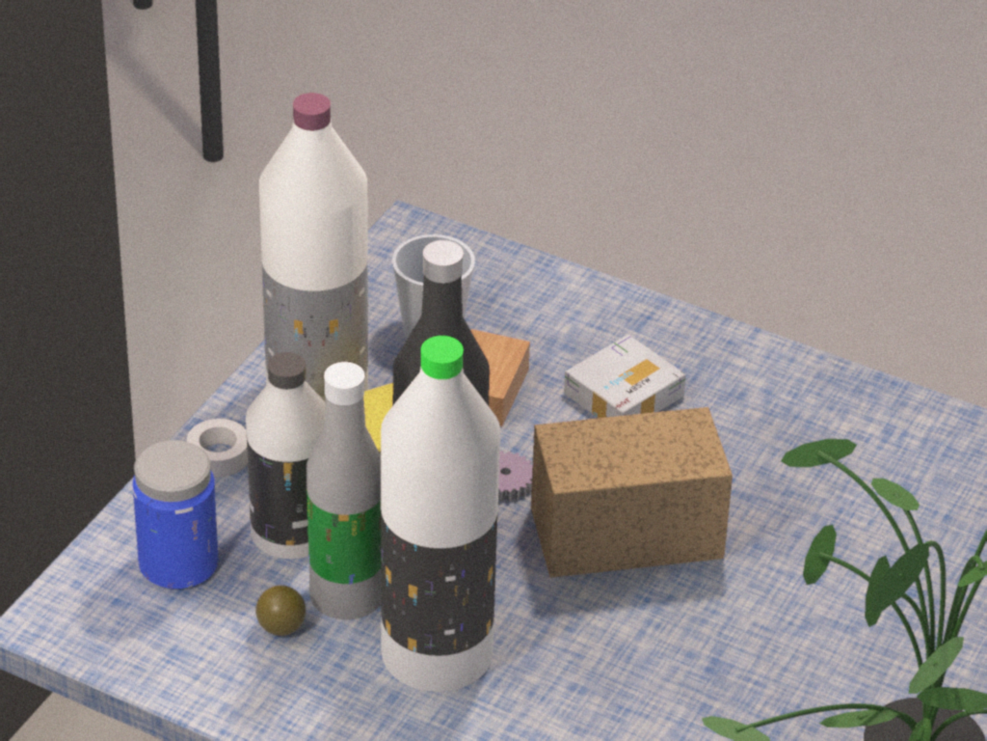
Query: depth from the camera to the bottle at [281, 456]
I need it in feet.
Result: about 7.7 feet
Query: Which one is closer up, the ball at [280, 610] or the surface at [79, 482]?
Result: the ball at [280, 610]
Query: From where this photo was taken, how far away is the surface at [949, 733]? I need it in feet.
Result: about 7.2 feet
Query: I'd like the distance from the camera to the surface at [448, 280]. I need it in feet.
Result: about 7.4 feet
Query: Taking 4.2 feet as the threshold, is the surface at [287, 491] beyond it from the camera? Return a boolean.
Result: true
